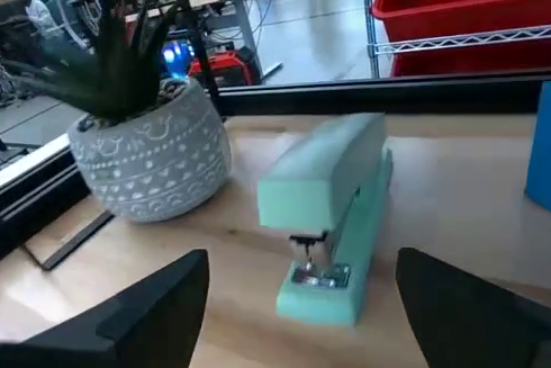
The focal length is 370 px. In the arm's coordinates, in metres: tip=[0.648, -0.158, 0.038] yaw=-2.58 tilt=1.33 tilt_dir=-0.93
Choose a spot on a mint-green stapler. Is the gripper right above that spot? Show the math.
Mint-green stapler: pixel (332, 214)
Where the gripper would land: (342, 352)
Gap right in the picture ≈ 0.010 m (as if seen from straight overhead; perspective puts the point's pixel left of the landing spot)
Gap up in the picture ≈ 0.021 m
Picture right, in the arm's axes = (cos(yaw), sin(yaw)) = (cos(-2.58), sin(-2.58)) = (-0.846, -0.533)
Picture up, in the arm's axes = (-sin(yaw), cos(yaw)) = (0.533, -0.846)
Move = gap right × picture right + gap up × picture up = 0.010 × (-0.846, -0.533) + 0.021 × (0.533, -0.846) = (0.003, -0.023) m
Target = tip + move = (0.648, -0.158) + (0.003, -0.023) = (0.651, -0.181) m
Distance to move = √(0.003² + (-0.023)²) = 0.023 m
Lined up (within 0.02 m)? 0.023 ≥ 0.02, so no
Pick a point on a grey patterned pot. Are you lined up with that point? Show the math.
Grey patterned pot: pixel (150, 146)
Where the gripper would land: (342, 352)
Gap right in the picture ≈ -0.080 m
Gap up in the picture ≈ 0.104 m
Picture right, in the arm's axes = (cos(yaw), sin(yaw)) = (cos(-2.58), sin(-2.58)) = (-0.846, -0.533)
Picture up, in the arm's axes = (-sin(yaw), cos(yaw)) = (0.533, -0.846)
Move = gap right × picture right + gap up × picture up = -0.080 × (-0.846, -0.533) + 0.104 × (0.533, -0.846) = (0.123, -0.045) m
Target = tip + move = (0.648, -0.158) + (0.123, -0.045) = (0.771, -0.203) m
Distance to move = √(0.123² + (-0.045)²) = 0.131 m
Lined up (within 0.02 m)? 0.131 ≥ 0.02, so no
